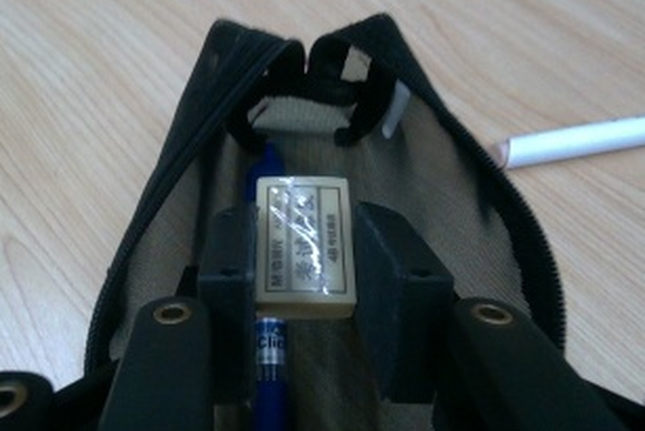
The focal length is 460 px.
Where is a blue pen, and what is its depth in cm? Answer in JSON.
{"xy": [267, 358], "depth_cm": 15.0}
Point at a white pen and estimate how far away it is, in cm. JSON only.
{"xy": [604, 135], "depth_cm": 18.8}
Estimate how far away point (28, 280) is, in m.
0.174
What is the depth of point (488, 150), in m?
0.198
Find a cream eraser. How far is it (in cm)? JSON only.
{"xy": [303, 232], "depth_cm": 9.6}
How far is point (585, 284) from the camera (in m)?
0.171
